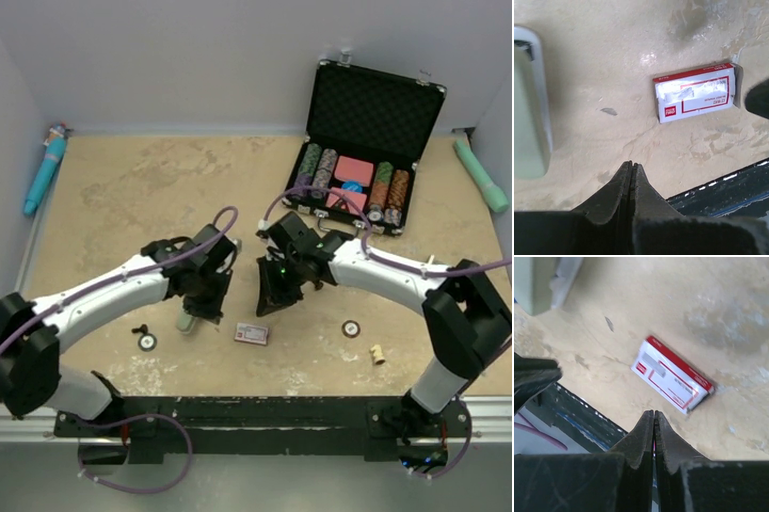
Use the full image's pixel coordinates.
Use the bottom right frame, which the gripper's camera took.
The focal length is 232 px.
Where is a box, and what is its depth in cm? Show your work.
Position in the image: (672, 375)
Opposite edges: (639, 348), (700, 401)
Size in pixels = sqrt((700 - 639)**2 + (401 - 348)**2) = 81 px
True size ~ 6.9 cm
Distance = focal length * true size / size in pixels = 232 * 6.9 / 81 = 19.8 cm
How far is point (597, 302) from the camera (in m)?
0.21
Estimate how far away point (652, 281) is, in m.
0.17
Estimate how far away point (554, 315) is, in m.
0.25
